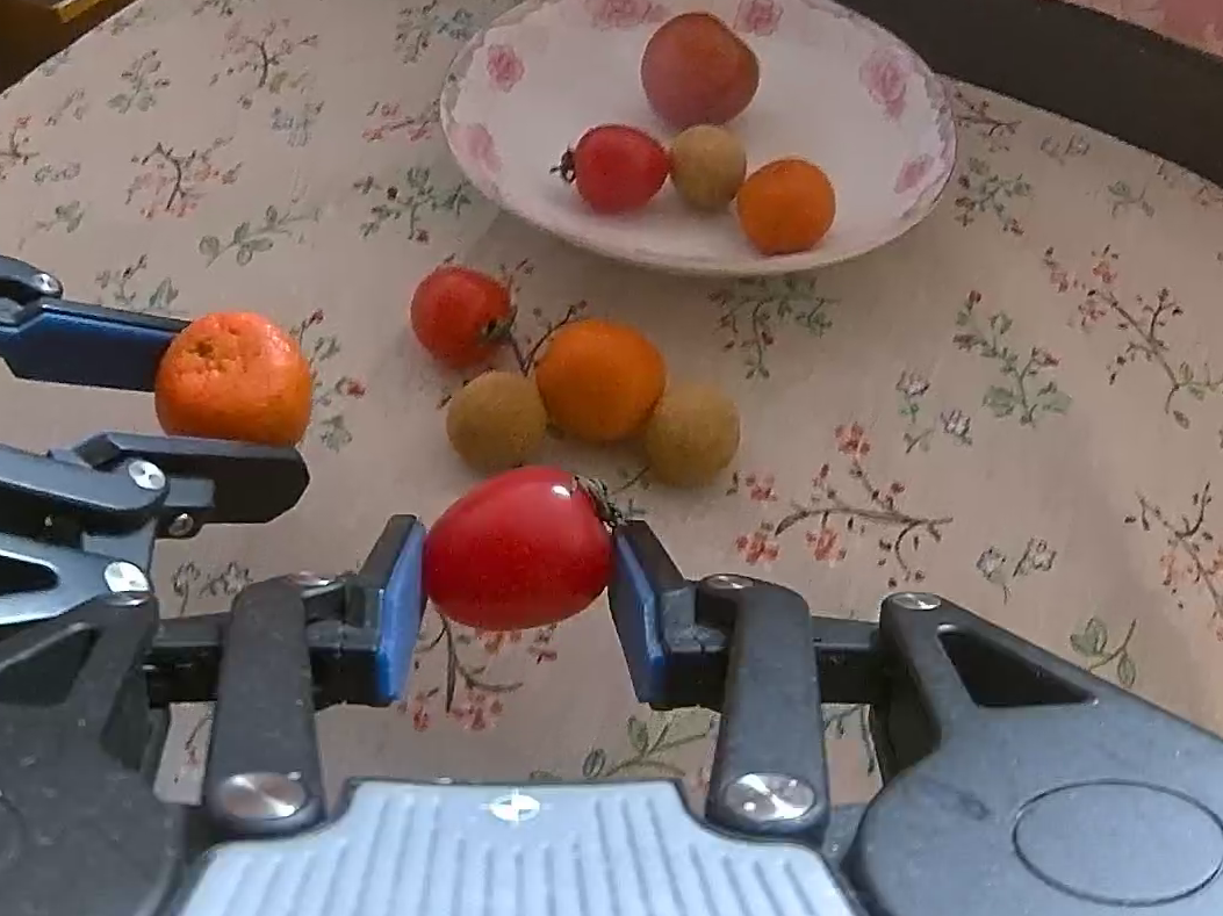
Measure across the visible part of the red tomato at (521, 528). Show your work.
Actual span ≈ 2.8 cm
Edge pixels: (521, 467), (521, 630)
Span in pixels = 630 - 467 = 163 px
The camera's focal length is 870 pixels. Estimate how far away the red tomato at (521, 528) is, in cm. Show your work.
Depth = focal length · actual span / span in pixels = 870 · 2.8 / 163 = 14.9 cm
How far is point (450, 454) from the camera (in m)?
0.240
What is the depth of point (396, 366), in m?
0.262
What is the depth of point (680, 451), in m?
0.217
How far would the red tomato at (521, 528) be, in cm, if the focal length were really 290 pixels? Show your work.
Depth = focal length · actual span / span in pixels = 290 · 2.8 / 163 = 5.0 cm
